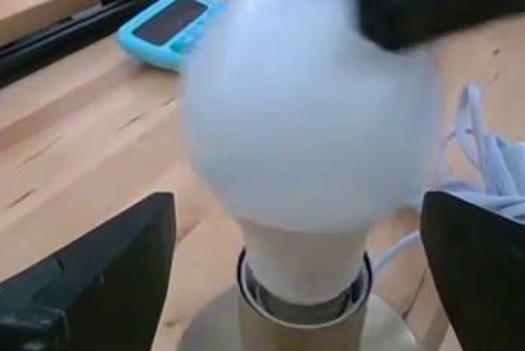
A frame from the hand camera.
Judging by eye, the blue calculator at x=155, y=37 is 40.2 centimeters from the camera.
Judging by eye, the bulb at x=311, y=106 is 7.4 centimeters from the camera.
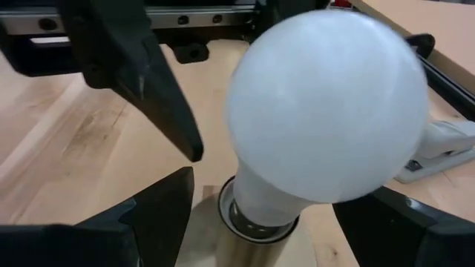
Judging by eye, the white frosted pear-shaped lightbulb at x=327, y=107 is 5.7 centimeters from the camera.
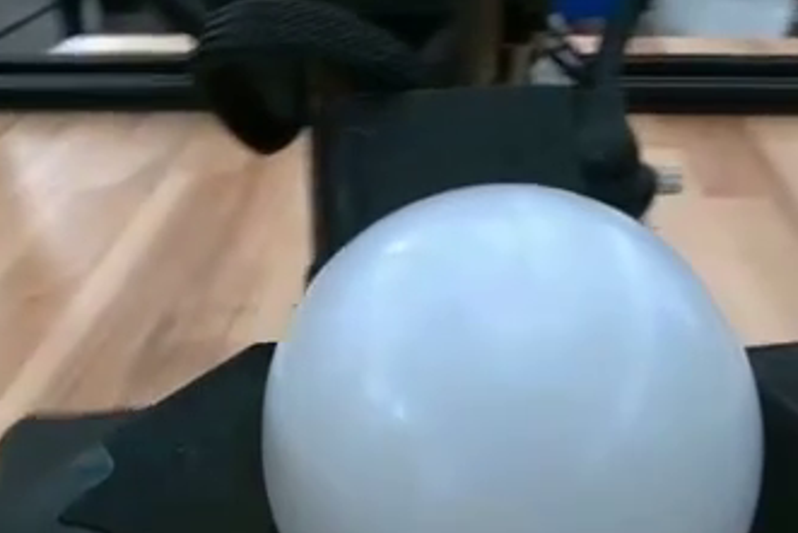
Judging by eye, the lightbulb at x=509, y=440 is 7.4 centimeters from the camera.
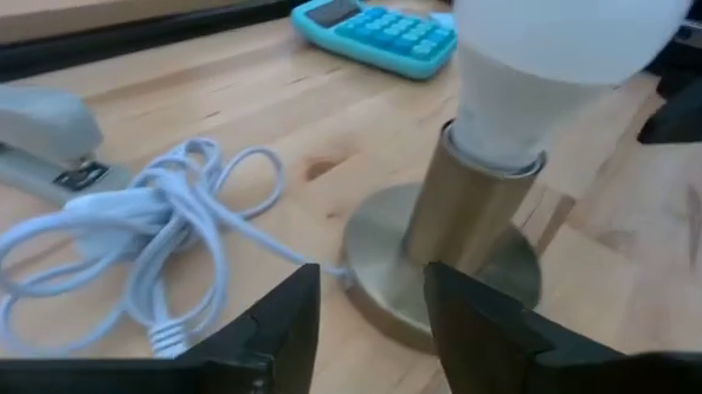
Judging by eye, the white frosted pear-shaped lightbulb at x=548, y=51 is 9.1 centimeters from the camera.
